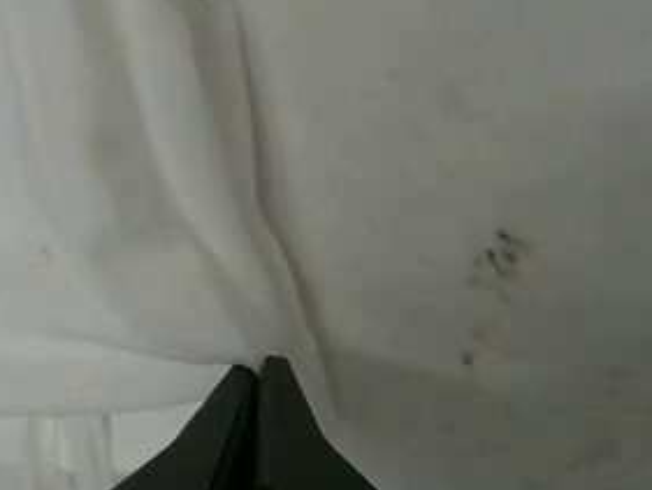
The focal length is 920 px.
Find the distance between the spot at 539,19 and the camera.
Answer:
5.0 inches.
depth from camera for the spot at 629,474
Answer:
5.2 inches.
Estimate, in the real 3D scene, the distance from the spot at 516,242 to the spot at 539,19.
Answer:
1.3 inches.
In this picture, how far from the camera is the spot at 516,242?
Answer:
5.4 inches.
